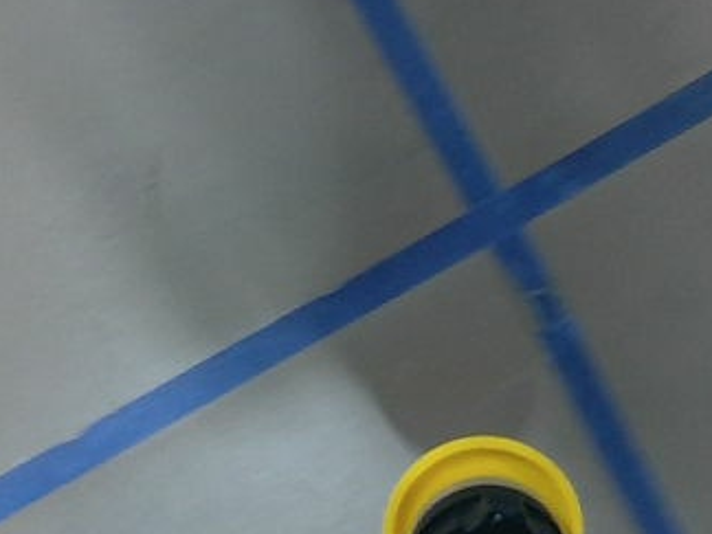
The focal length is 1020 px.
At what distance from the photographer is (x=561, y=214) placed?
0.259m

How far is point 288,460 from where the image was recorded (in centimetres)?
26.3

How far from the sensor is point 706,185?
0.259m

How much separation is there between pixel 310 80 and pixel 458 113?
3.8 centimetres

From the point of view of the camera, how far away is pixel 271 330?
0.855ft

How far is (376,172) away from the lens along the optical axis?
0.258 metres

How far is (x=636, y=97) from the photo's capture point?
0.844ft

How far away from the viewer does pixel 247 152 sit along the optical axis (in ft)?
0.845

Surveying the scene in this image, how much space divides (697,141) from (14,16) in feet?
0.570

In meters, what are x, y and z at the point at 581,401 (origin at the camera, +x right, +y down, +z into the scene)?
(0.059, 0.035, 0.263)

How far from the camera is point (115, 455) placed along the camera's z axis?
262 millimetres

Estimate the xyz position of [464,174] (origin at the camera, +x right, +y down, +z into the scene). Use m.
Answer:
(0.028, -0.024, 0.258)

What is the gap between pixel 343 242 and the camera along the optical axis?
0.259 m

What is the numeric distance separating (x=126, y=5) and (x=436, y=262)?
0.326 ft

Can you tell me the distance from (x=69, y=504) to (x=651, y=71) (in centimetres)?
18.5

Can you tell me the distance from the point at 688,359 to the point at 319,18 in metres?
0.129

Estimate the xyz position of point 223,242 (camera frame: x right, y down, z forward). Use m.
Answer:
(-0.033, -0.006, 0.259)

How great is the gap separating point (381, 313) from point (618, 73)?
86mm
